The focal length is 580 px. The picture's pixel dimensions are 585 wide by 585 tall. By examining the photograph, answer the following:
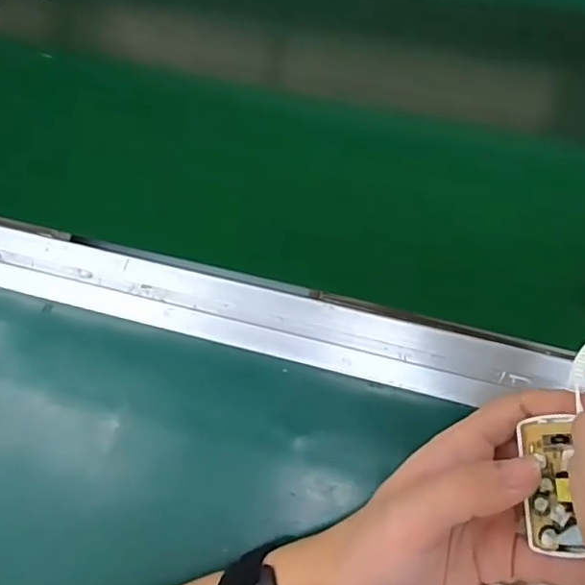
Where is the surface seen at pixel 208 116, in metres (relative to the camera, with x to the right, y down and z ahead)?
(-0.076, -0.173, 0.565)

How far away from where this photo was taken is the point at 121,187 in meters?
0.537

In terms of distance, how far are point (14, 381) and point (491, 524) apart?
299 mm

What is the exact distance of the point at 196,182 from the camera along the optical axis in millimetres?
575

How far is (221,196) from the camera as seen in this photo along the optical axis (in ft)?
1.941

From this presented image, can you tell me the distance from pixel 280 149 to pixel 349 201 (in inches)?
3.87

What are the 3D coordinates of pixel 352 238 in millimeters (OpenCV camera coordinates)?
(74, -65, 660)

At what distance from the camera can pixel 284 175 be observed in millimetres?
619

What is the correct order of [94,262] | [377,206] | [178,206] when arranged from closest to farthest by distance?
[94,262], [178,206], [377,206]

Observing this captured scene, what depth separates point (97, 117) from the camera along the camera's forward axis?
0.515 m

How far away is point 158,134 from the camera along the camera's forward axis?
1.786 ft

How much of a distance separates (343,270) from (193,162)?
207 mm

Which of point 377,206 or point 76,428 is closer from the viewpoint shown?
point 76,428

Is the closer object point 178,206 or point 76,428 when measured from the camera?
point 76,428

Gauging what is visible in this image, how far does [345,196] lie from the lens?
2.124 ft

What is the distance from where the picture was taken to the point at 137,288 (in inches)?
15.78

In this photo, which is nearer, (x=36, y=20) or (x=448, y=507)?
(x=448, y=507)

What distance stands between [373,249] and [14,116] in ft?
1.223

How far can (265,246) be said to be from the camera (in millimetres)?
629

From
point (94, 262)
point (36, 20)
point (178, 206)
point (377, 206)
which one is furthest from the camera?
point (377, 206)

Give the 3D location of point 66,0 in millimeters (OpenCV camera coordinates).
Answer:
(-183, -246, 497)

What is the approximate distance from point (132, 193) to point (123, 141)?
0.046 meters

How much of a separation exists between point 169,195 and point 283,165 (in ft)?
0.415
